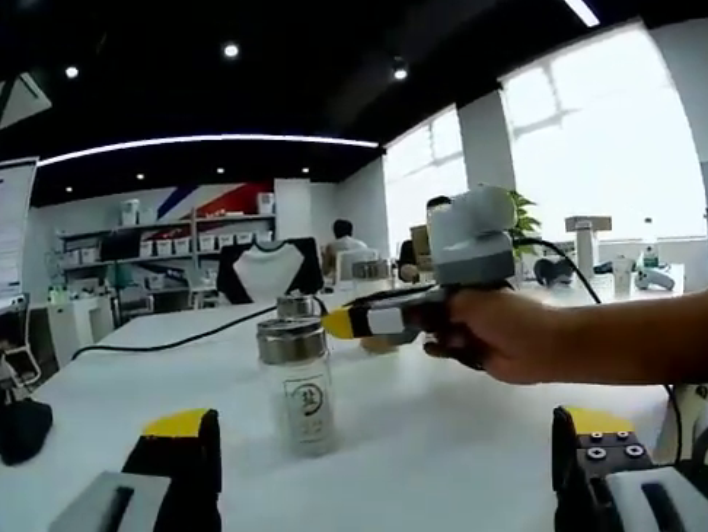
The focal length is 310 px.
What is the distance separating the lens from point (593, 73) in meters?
1.551

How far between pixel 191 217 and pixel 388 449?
204.88 inches

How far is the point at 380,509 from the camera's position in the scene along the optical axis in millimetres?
116

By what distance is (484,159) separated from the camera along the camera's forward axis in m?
2.791

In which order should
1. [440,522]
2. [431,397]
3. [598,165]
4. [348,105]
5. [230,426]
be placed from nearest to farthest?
[440,522] → [230,426] → [431,397] → [598,165] → [348,105]

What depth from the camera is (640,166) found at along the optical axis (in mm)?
1394

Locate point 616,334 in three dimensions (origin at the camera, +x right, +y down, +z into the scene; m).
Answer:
(0.164, 0.042, 0.136)

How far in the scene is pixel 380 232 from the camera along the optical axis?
476.8 centimetres

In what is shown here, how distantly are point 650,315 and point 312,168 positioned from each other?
18.950 feet

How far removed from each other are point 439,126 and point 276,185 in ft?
10.032

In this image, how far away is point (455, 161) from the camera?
10.649 ft

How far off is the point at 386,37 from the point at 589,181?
7.055ft

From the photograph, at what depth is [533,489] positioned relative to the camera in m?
0.104

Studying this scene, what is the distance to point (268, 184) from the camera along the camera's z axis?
5305 millimetres

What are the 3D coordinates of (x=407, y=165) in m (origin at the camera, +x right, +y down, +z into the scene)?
(0.721, -1.416, 4.088)

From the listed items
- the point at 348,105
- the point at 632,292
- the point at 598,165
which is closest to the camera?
the point at 632,292

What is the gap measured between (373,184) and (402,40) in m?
2.758

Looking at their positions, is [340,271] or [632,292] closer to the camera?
[632,292]

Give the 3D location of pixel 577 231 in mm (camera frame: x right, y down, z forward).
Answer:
(837, -143, 927)

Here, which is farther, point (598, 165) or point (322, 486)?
point (598, 165)

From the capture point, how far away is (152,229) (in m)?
4.308

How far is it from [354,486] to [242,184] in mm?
5560
